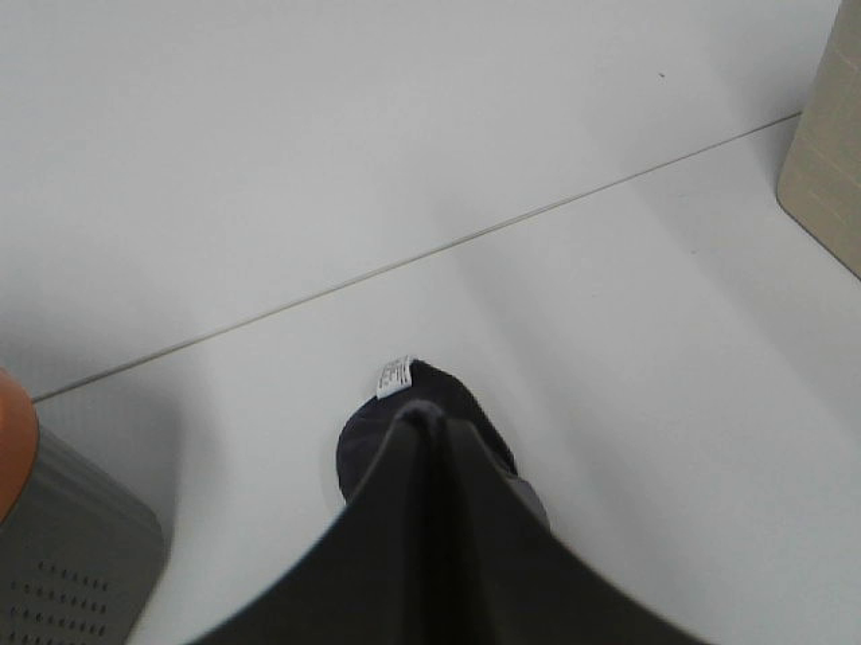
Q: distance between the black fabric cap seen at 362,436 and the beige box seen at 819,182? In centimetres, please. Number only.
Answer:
36.2
